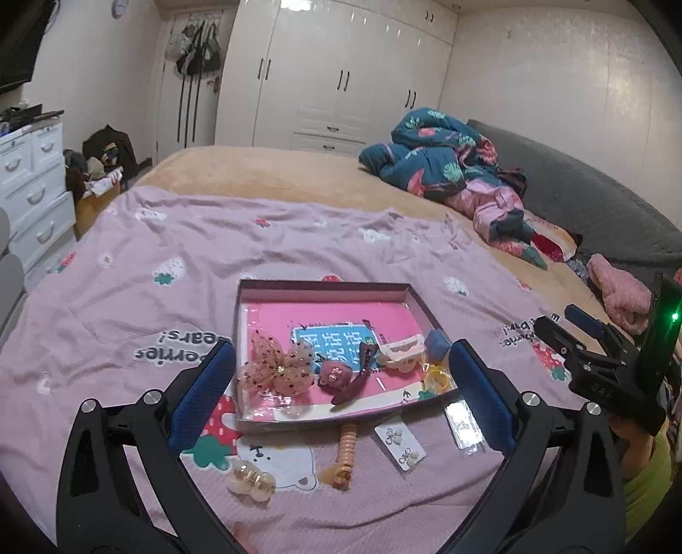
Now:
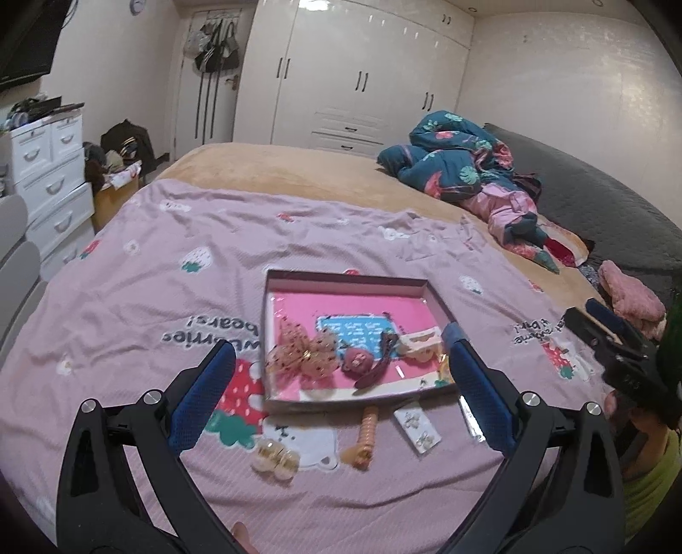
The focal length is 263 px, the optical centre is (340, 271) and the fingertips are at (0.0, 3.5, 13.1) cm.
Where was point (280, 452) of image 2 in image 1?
[254, 475]
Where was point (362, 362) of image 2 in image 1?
[338, 377]
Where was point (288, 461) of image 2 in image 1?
[263, 483]
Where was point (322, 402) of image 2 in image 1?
[297, 421]
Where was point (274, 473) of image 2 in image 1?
[250, 495]
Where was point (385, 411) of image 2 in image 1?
[365, 428]
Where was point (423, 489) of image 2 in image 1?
[408, 507]
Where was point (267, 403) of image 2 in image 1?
[239, 423]
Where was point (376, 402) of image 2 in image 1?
[355, 419]
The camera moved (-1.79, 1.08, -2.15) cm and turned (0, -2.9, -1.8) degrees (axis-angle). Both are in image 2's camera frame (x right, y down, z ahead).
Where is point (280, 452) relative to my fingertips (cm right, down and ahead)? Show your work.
Match in image 1: (254, 475)
Lens distortion: too large to triangulate
Depth ≈ 19.8 cm
Right of the camera ≈ -5.7 cm
Down from the camera ≈ 16.9 cm
Offset = (right, down, depth) − fingertips = (-5.7, 16.9, 19.8) − (0.0, 3.5, 13.1) = (-5.7, 13.4, 6.7) cm
Between the fingers? no
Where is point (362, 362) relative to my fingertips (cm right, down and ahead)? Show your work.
Match in image 1: (338, 377)
Lens distortion: too large to triangulate
Depth ≈ 31.1 cm
Right of the camera ≈ 2.6 cm
Down from the camera ≈ 11.3 cm
Offset = (right, down, depth) − fingertips = (2.6, 11.3, 31.1) − (0.0, 3.5, 13.1) = (2.6, 7.8, 18.0) cm
Between the fingers? no
